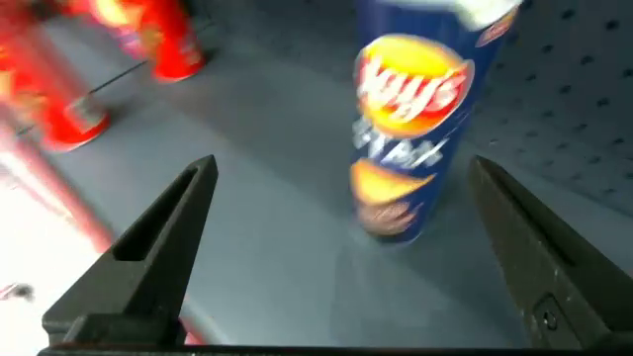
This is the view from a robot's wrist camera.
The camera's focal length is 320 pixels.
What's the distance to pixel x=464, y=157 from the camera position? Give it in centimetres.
It's roughly 31.9 centimetres from the lens.
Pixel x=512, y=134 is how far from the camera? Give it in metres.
It's 0.297 metres away.
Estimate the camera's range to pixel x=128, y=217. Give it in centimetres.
Its depth is about 29.2 centimetres.
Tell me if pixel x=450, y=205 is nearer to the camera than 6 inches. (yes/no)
no
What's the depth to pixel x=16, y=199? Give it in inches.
It's about 12.4 inches away.
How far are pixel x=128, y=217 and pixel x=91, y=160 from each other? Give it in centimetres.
I'd say 9.1 centimetres.
